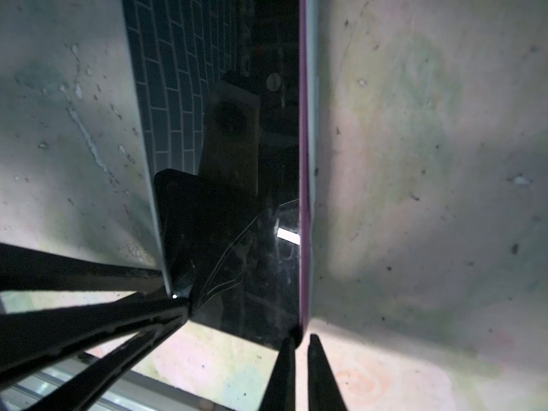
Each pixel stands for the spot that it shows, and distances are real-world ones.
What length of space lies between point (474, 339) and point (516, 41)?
0.328 feet

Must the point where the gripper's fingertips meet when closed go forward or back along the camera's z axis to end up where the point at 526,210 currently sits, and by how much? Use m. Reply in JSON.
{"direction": "back", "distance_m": 0.022}

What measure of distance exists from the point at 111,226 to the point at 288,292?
4.15 inches

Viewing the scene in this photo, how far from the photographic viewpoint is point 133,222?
0.13 metres

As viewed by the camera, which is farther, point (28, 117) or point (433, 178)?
point (28, 117)

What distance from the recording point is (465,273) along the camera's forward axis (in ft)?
0.26

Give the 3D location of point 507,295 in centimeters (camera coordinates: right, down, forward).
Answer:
(8.8, 3.1, 7.7)

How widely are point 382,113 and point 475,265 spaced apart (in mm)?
63

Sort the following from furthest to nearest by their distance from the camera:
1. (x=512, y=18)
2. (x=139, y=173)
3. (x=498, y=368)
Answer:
(x=139, y=173)
(x=498, y=368)
(x=512, y=18)

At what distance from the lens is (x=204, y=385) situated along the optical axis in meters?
0.15

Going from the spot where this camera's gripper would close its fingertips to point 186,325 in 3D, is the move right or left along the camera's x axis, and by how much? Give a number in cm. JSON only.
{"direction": "left", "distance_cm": 5.9}

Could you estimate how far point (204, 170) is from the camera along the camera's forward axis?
4.30 inches

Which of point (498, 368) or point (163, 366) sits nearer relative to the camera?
point (498, 368)

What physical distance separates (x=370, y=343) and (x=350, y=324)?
1.2 cm

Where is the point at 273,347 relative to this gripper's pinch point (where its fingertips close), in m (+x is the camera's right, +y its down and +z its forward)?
(-0.009, 0.013, 0.024)

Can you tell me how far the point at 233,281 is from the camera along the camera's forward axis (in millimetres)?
115

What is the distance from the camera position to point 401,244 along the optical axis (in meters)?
0.09

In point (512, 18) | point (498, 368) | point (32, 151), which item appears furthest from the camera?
point (32, 151)

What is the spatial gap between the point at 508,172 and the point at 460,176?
0.046ft

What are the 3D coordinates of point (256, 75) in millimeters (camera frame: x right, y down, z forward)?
(-6, -46, 91)

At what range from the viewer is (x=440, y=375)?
93mm

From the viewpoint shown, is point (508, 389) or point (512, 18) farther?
point (508, 389)

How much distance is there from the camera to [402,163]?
0.263 feet

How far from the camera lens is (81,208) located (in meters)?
0.14

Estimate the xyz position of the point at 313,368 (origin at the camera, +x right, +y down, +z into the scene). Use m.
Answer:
(0.013, 0.049, 0.072)

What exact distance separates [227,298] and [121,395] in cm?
14.0

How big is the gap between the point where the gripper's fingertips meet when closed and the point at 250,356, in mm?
49
